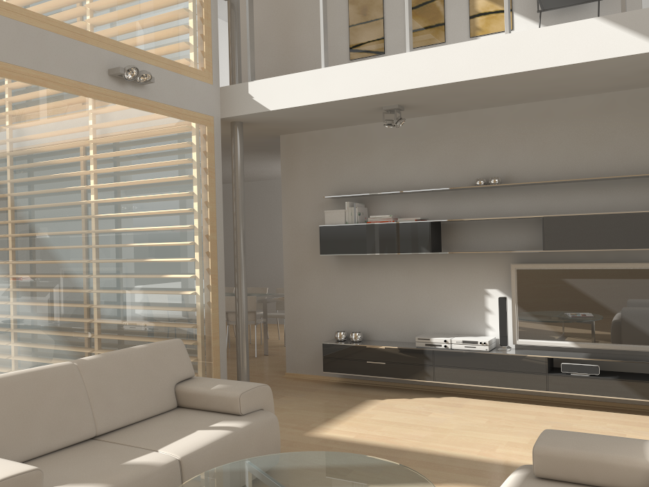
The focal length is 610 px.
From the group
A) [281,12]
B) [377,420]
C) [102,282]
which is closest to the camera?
[102,282]

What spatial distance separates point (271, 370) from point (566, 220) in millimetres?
3782

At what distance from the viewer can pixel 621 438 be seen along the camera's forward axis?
106 inches

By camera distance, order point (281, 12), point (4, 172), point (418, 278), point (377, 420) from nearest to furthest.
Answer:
point (4, 172), point (377, 420), point (418, 278), point (281, 12)

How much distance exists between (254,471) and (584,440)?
1.53m

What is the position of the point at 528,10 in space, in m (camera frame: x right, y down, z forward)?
(1.85, -2.12, 5.55)

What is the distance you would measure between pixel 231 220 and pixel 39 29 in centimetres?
785

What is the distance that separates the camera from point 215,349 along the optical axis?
5.77m

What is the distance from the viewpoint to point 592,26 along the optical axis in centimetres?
428

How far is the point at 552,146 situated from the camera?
215 inches

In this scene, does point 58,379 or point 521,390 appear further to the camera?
point 521,390

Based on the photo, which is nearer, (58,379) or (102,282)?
(58,379)

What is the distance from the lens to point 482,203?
5.78 m

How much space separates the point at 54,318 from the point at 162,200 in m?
1.38

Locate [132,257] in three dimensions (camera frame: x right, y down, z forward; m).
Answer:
(-1.53, 0.11, 4.92)

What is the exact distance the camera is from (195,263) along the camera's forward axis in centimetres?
557

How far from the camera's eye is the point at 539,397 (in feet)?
18.2

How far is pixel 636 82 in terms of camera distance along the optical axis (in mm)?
4924

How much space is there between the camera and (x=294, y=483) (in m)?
2.84

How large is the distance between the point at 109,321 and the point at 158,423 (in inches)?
51.6

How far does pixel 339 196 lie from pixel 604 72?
107 inches

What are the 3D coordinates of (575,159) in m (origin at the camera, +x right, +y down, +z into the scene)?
(2.21, -0.74, 5.37)

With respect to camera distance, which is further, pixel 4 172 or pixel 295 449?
pixel 295 449
